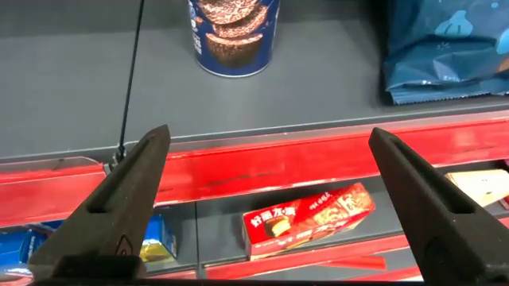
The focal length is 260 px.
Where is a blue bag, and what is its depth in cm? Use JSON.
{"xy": [446, 48], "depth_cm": 17.9}
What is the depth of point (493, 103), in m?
0.204
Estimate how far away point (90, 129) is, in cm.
17.9
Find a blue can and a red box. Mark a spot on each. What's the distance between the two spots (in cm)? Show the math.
Blue can: at (233, 36), depth ≈ 19.0 cm
Red box: at (310, 223), depth ≈ 45.3 cm
Offset across the image ≈ 24.9 cm
Depth offset = 45.3 − 19.0 = 26.3 cm
Distance = √(offset across the image² + depth offset²) = √(24.9² + 26.3²) = 36.2 cm
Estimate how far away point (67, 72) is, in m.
0.209
